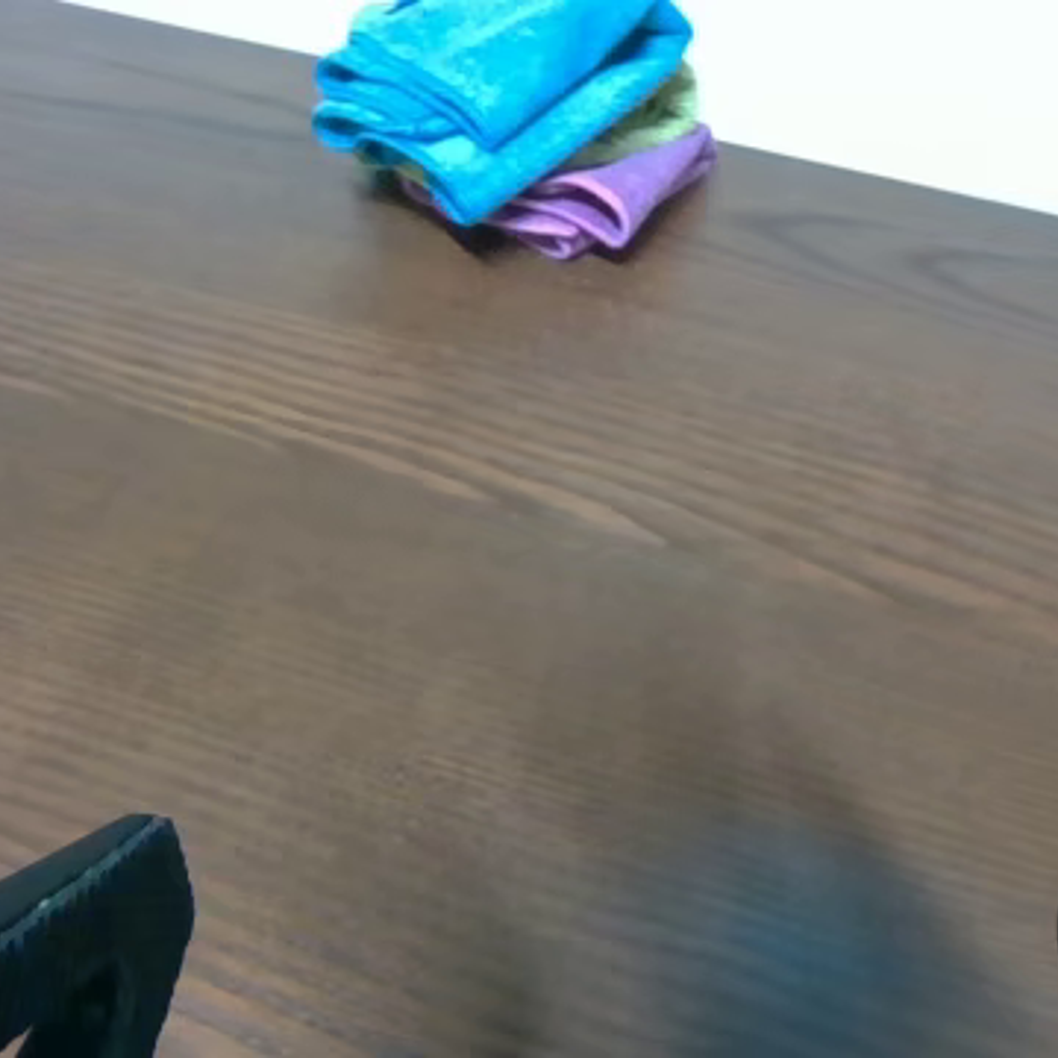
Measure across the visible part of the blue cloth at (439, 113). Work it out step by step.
Physical size ≈ 13.7 cm
Edges: (315, 113), (624, 113)
Size in pixels = 624 - 315 = 309 px
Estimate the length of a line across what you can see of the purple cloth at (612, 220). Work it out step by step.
Physical size ≈ 3.6 cm
Edges: (596, 170), (622, 248)
Size in pixels = √((622 - 596)² + (248 - 170)²) = 82 px
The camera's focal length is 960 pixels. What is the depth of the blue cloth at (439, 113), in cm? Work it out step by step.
Distance from the camera = focal length · physical size / size in pixels = 960 · 13.7 / 309 = 42.6 cm
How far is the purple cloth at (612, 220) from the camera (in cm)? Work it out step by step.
Distance from the camera = focal length · physical size / size in pixels = 960 · 3.6 / 82 = 42.1 cm
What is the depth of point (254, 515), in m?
0.313
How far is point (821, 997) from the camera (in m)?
0.225
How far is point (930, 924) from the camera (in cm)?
24.1
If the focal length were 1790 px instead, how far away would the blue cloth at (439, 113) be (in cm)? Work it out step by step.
Distance from the camera = focal length · physical size / size in pixels = 1790 · 13.7 / 309 = 79.4 cm
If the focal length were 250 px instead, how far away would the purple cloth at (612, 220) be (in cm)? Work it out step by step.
Distance from the camera = focal length · physical size / size in pixels = 250 · 3.6 / 82 = 11.0 cm
